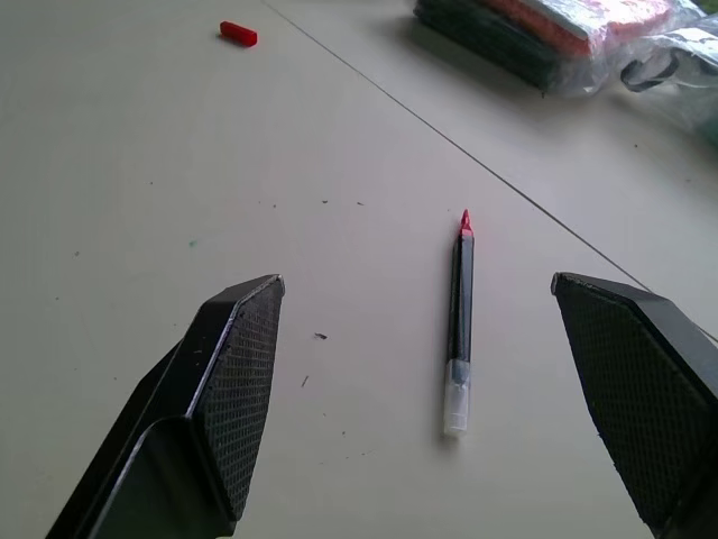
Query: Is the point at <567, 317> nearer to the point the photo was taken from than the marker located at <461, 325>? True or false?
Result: True
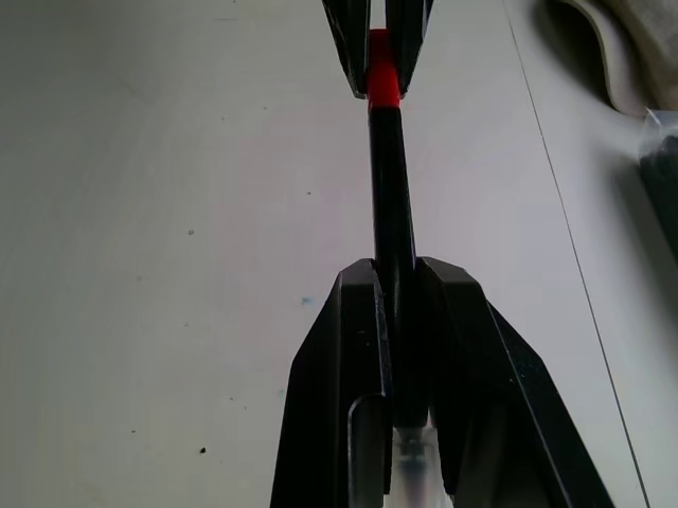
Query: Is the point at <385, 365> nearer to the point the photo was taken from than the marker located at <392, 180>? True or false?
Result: True
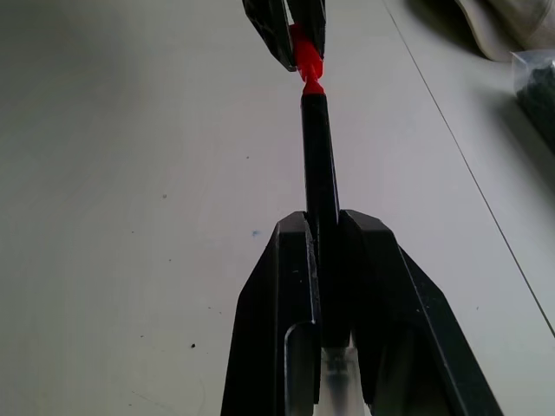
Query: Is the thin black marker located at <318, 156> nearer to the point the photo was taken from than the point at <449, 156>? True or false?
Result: True
